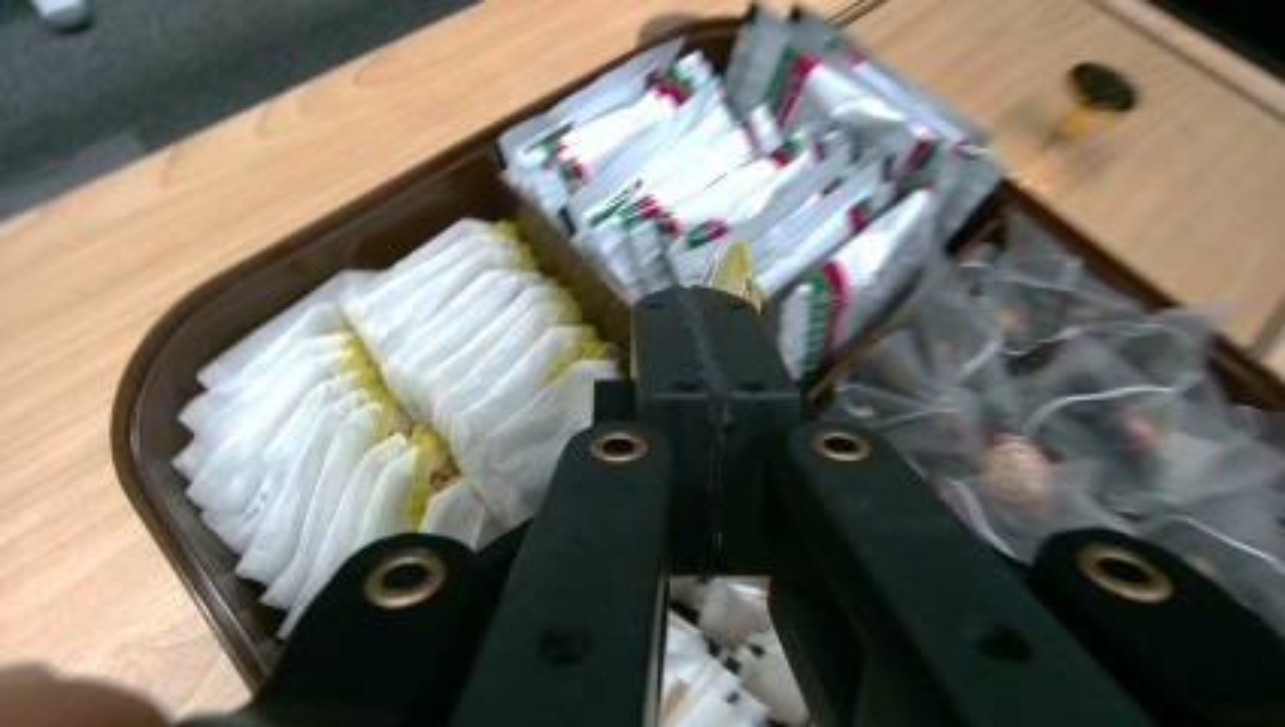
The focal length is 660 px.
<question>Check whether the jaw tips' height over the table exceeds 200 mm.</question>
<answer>No</answer>
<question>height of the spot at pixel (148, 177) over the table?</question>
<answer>0 mm</answer>
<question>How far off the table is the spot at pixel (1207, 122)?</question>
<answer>0 mm</answer>
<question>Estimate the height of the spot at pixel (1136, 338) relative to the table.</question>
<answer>65 mm</answer>
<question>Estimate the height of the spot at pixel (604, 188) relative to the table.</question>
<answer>56 mm</answer>
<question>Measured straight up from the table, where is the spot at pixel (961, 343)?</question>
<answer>56 mm</answer>
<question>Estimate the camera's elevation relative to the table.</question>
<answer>217 mm</answer>
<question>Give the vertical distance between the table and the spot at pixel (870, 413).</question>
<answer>47 mm</answer>
